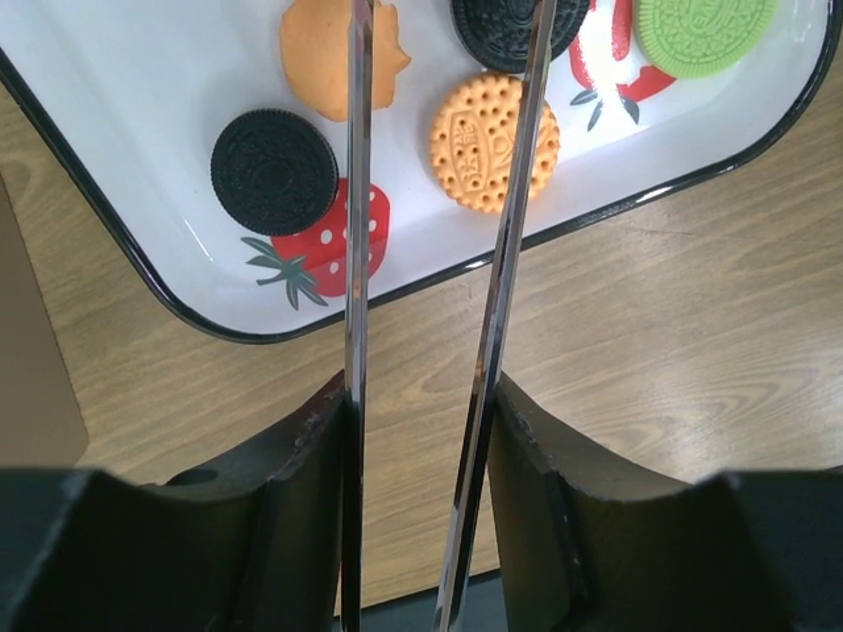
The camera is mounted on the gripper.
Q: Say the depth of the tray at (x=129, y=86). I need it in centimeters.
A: 18.4 centimeters
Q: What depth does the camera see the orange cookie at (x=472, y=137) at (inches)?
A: 7.3 inches
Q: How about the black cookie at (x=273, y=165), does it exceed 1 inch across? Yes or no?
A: yes
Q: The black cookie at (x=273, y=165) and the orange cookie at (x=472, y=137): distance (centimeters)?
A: 7.3 centimeters
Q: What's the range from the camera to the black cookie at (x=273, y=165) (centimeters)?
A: 18.7 centimeters
